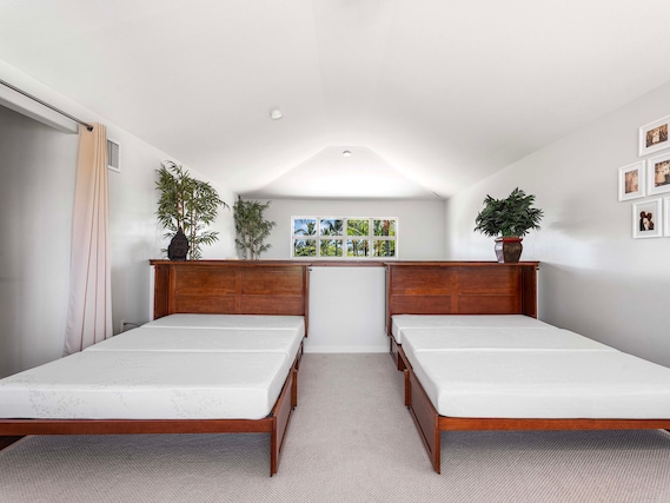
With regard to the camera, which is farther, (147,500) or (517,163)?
(517,163)

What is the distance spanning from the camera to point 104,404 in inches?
55.9

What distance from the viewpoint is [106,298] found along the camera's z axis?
2.64 meters

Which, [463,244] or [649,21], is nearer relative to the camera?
[649,21]

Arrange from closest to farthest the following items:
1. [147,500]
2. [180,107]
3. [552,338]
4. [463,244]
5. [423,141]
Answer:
1. [147,500]
2. [552,338]
3. [180,107]
4. [423,141]
5. [463,244]

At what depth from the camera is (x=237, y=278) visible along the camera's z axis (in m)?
3.15

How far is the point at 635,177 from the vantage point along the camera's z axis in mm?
2306

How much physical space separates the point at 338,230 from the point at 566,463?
6.77 metres

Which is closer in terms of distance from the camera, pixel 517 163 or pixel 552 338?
pixel 552 338

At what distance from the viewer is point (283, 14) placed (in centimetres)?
237

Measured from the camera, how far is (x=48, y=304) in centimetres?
273

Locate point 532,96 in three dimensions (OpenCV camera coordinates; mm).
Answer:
(1697, -1329, 2727)

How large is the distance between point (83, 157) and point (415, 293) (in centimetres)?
299

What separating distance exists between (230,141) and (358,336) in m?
2.96

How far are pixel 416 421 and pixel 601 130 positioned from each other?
9.08ft

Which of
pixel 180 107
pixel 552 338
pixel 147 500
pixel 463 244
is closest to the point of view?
pixel 147 500

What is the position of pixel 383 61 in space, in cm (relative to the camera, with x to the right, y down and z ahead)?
(45, -173, 297)

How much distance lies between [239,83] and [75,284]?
7.10 feet

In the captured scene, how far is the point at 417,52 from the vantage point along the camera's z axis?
8.71 feet

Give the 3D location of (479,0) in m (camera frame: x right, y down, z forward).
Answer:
(0.91, -1.57, 2.00)

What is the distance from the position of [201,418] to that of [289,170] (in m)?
5.65

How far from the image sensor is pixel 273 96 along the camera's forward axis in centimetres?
348

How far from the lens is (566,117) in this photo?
2.83m
